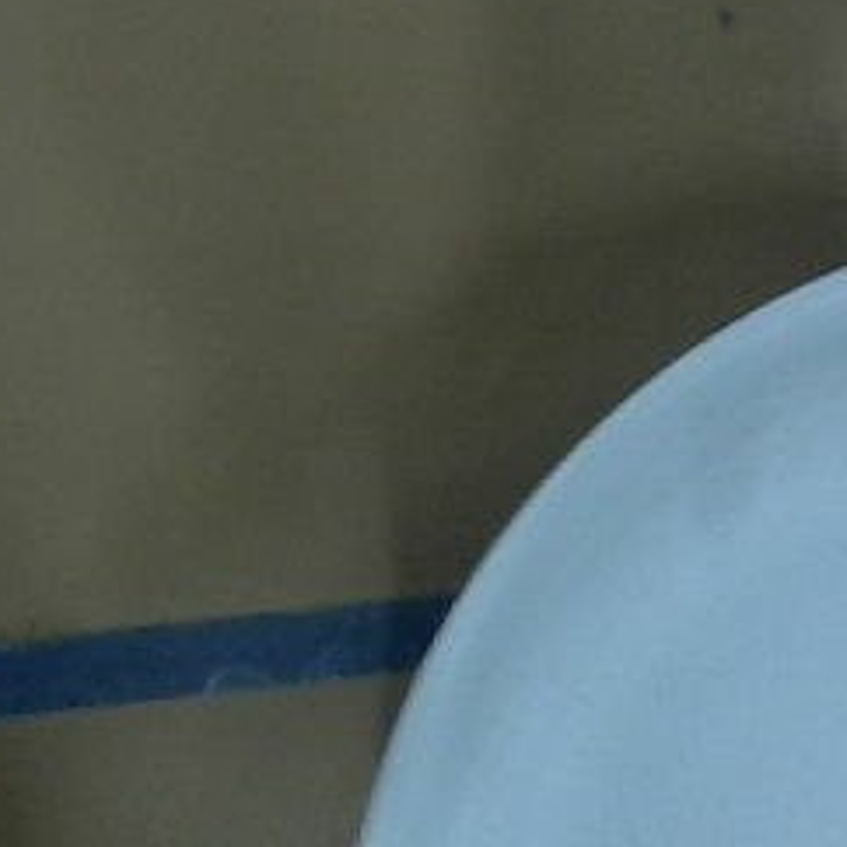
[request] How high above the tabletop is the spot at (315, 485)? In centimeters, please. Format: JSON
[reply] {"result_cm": 0.0}
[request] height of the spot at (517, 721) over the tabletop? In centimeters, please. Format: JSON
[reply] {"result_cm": 1.6}
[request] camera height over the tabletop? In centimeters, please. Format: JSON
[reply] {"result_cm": 21.0}
